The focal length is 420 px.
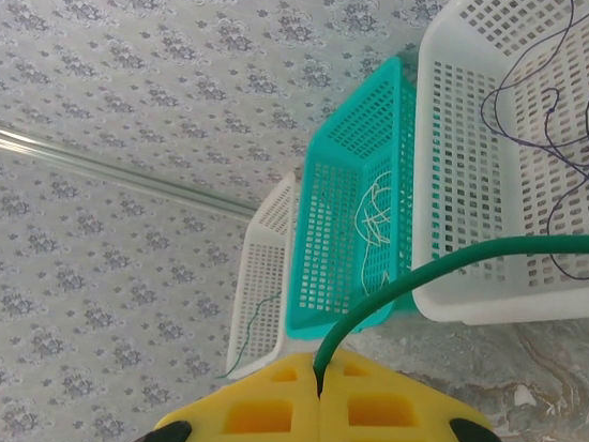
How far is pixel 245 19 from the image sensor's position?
0.550 m

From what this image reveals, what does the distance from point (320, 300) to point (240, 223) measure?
0.398 metres

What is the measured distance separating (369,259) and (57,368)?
21.79 inches

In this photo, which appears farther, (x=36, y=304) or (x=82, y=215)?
(x=82, y=215)

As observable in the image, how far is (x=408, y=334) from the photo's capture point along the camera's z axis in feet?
1.718

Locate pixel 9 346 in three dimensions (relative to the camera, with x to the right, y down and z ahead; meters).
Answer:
(-0.466, 0.205, 0.703)

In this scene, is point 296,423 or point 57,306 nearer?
point 296,423

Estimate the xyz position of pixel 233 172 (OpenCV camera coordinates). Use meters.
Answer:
(-0.125, -0.100, 0.877)

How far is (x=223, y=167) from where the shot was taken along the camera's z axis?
864 mm

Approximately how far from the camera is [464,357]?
0.435 m

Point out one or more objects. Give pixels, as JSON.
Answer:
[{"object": "thin green cable", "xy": [473, 255]}]

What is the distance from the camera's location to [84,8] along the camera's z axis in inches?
21.97

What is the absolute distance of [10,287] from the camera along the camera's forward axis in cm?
73.6

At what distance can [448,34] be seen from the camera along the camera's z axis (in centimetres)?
46.5

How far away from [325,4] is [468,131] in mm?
241

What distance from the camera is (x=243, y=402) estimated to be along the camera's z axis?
0.072 metres

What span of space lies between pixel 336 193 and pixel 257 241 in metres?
0.302

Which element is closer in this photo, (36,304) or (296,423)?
(296,423)
